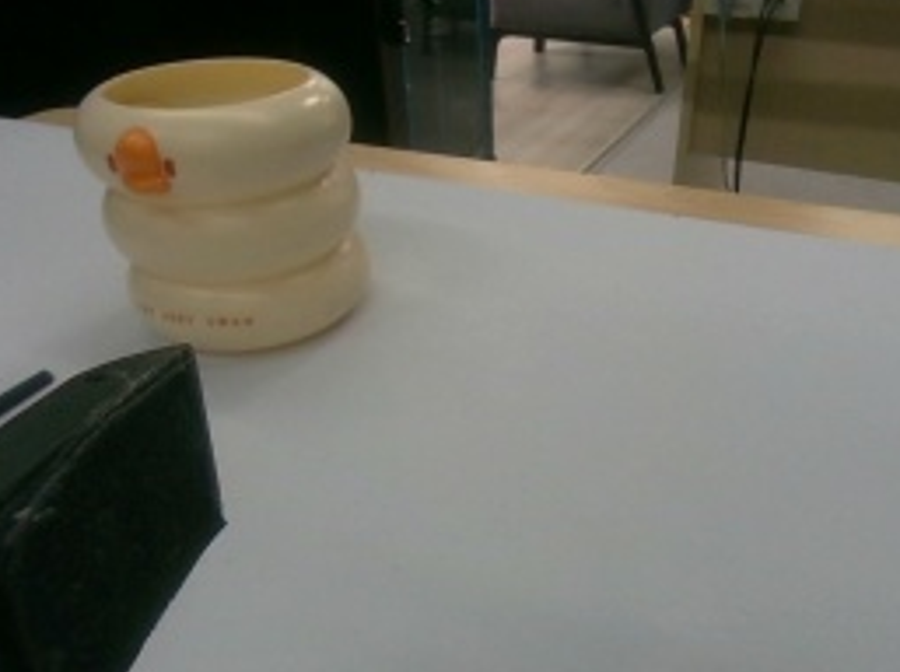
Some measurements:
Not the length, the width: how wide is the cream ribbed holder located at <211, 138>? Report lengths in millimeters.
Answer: 97
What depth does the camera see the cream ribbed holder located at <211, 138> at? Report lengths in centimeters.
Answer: 26.5
